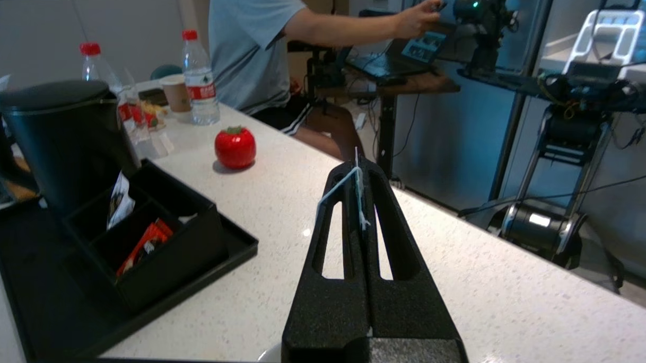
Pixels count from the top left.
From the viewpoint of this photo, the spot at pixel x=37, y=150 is 42.9 centimeters away.
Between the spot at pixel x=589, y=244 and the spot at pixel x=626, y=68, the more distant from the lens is the spot at pixel x=589, y=244.
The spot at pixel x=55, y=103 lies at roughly 41.6 centimeters from the camera.
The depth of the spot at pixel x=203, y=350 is 33.3 centimeters.
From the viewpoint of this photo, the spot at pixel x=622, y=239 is 127.9 centimeters away.
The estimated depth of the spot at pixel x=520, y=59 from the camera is 132.0 centimeters.
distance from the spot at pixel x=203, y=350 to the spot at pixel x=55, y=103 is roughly 34.3 centimeters
